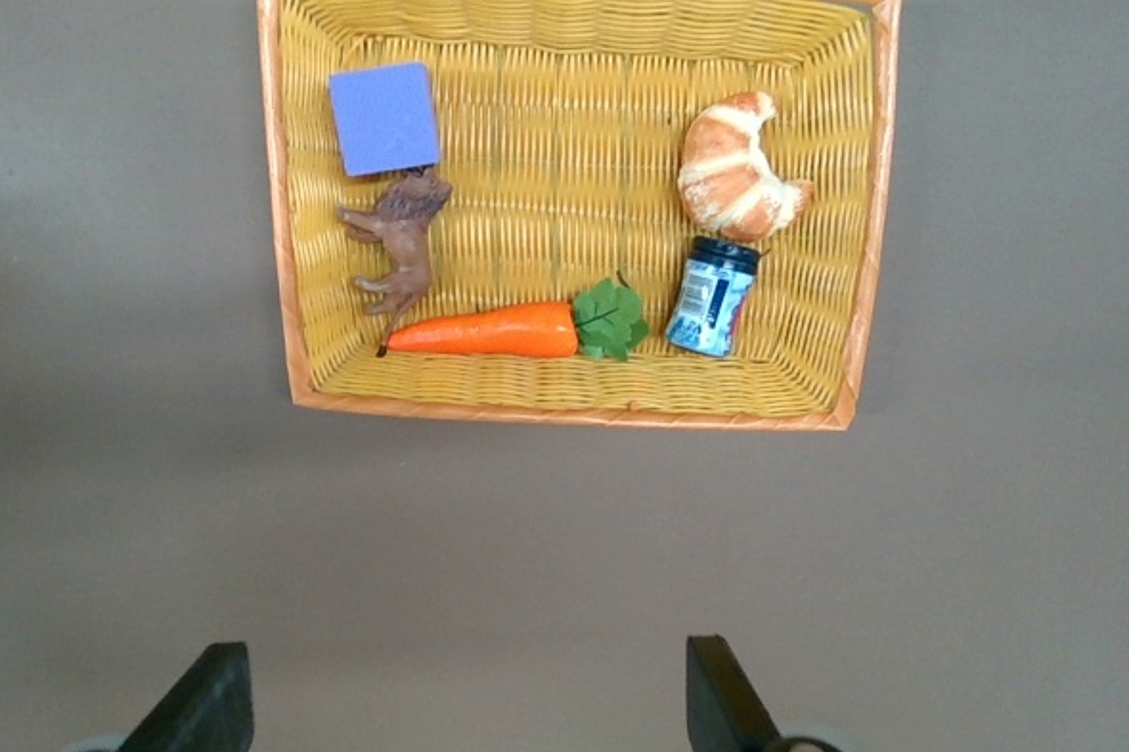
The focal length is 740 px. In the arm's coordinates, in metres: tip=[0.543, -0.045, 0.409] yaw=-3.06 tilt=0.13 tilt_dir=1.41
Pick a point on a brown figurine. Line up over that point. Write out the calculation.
Brown figurine: pixel (398, 219)
Spot straight below the gripper: (516, 334)
Offset right in the image: about -0.080 m
Offset up in the image: about 0.083 m
Image right, in the arm's axes = (cos(yaw), sin(yaw)) = (cos(-3.06), sin(-3.06)) = (-0.997, -0.082)
Image up, in the arm's axes = (-sin(yaw), cos(yaw)) = (0.082, -0.997)
Move = offset right * image right + offset up * image up = -0.080 * (-0.997, -0.082) + 0.083 * (0.082, -0.997) = (0.087, -0.076) m
New position = tip + move = (0.543, -0.045) + (0.087, -0.076) = (0.630, -0.121) m
Distance to move = sqrt(0.087^2 + (-0.076)^2) = 0.116 m
Lined up to begin with (within 0.02 m)? 0.116 >= 0.02, so no
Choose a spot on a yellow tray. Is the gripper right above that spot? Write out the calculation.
Yellow tray: pixel (575, 71)
Spot straight below the gripper: (516, 334)
Offset right in the image: about 0.043 m
Offset up in the image: about 0.180 m
Image right, in the arm's axes = (cos(yaw), sin(yaw)) = (cos(-3.06), sin(-3.06)) = (-0.997, -0.082)
Image up, in the arm's axes = (-sin(yaw), cos(yaw)) = (0.082, -0.997)
Move = offset right * image right + offset up * image up = 0.043 * (-0.997, -0.082) + 0.180 * (0.082, -0.997) = (-0.028, -0.183) m
New position = tip + move = (0.543, -0.045) + (-0.028, -0.183) = (0.515, -0.228) m
Distance to move = sqrt((-0.028)^2 + (-0.183)^2) = 0.185 m
Lined up (within 0.02 m)? 0.185 >= 0.02, so no
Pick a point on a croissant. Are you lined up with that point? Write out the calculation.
Croissant: pixel (731, 190)
Spot straight below the gripper: (516, 334)
Offset right in the image: about 0.145 m
Offset up in the image: about 0.099 m
Image right, in the arm's axes = (cos(yaw), sin(yaw)) = (cos(-3.06), sin(-3.06)) = (-0.997, -0.082)
Image up, in the arm's axes = (-sin(yaw), cos(yaw)) = (0.082, -0.997)
Move = offset right * image right + offset up * image up = 0.145 * (-0.997, -0.082) + 0.099 * (0.082, -0.997) = (-0.136, -0.111) m
New position = tip + move = (0.543, -0.045) + (-0.136, -0.111) = (0.407, -0.156) m
Distance to move = sqrt((-0.136)^2 + (-0.111)^2) = 0.176 m
Lined up (within 0.02 m)? 0.176 >= 0.02, so no
